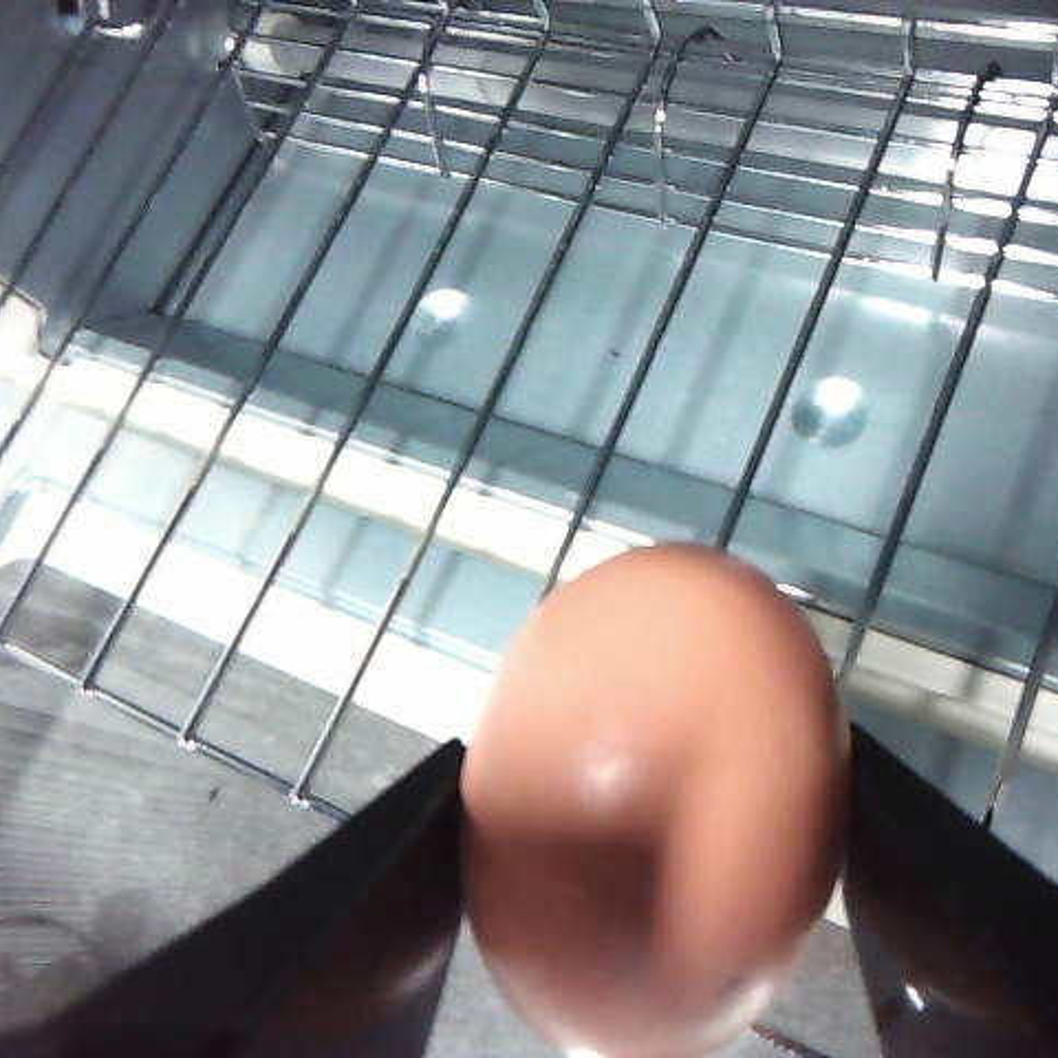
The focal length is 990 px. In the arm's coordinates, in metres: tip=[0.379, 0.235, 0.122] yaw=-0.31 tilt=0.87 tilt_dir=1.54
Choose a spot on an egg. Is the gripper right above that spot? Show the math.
Egg: at (655, 794)
Spot straight below the gripper: (658, 764)
Gap right in the image ≈ 0.010 m
Gap up in the image ≈ -0.011 m
Image right, in the arm's axes = (cos(yaw), sin(yaw)) = (cos(-0.31), sin(-0.31)) = (0.952, -0.305)
Image up, in the arm's axes = (-sin(yaw), cos(yaw)) = (0.305, 0.952)
Move = gap right × image right + gap up × image up = 0.010 × (0.952, -0.305) + (-0.011) × (0.305, 0.952) = (0.006, -0.014) m
Target = tip + move = (0.379, 0.235) + (0.006, -0.014) = (0.385, 0.221) m
Distance to move = √(0.006² + (-0.014)²) = 0.015 m
Lined up (within 0.02 m)? 0.015 < 0.02, so yes
